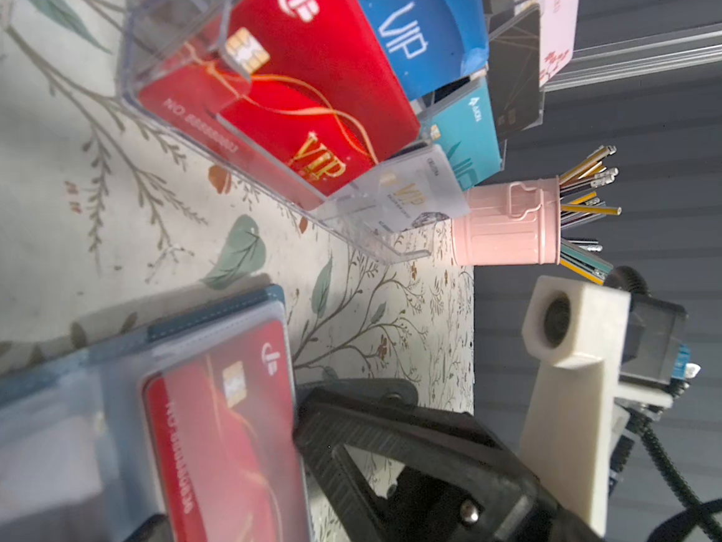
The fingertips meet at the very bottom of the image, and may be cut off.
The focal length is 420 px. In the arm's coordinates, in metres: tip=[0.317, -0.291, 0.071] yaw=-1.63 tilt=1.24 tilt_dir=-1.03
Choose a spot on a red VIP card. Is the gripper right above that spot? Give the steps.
Red VIP card: pixel (219, 403)
Going straight down, the gripper lands at: (202, 510)
Offset right in the picture ~ 0.005 m
Offset up in the picture ~ 0.025 m
Picture right, in the arm's axes = (cos(yaw), sin(yaw)) = (cos(-1.63), sin(-1.63)) = (-0.059, -0.998)
Picture up, in the arm's axes = (-sin(yaw), cos(yaw)) = (0.998, -0.059)
Move = offset right * picture right + offset up * picture up = 0.005 * (-0.059, -0.998) + 0.025 * (0.998, -0.059) = (0.025, -0.006) m
Target = tip + move = (0.317, -0.291) + (0.025, -0.006) = (0.342, -0.297) m
Length of the move = sqrt(0.025**2 + (-0.006)**2) = 0.026 m
Lined up (within 0.02 m)? 0.026 >= 0.02, so no
